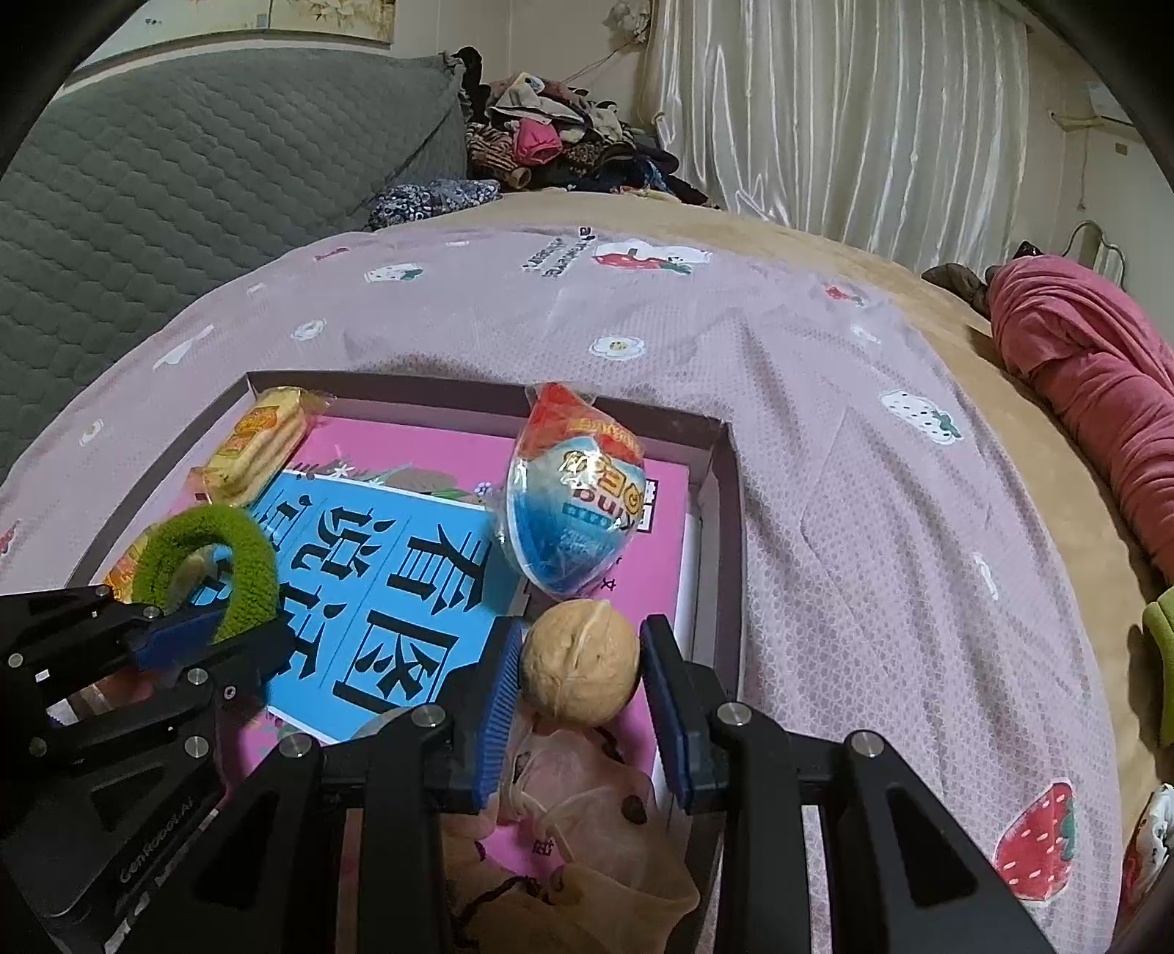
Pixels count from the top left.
Tell me which is wider in reality: the snack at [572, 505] or the round walnut.
(1) the snack
(2) the round walnut
1
Which way in the image, up or down, should the robot move the round walnut to put it at the snack?
(1) down
(2) up
2
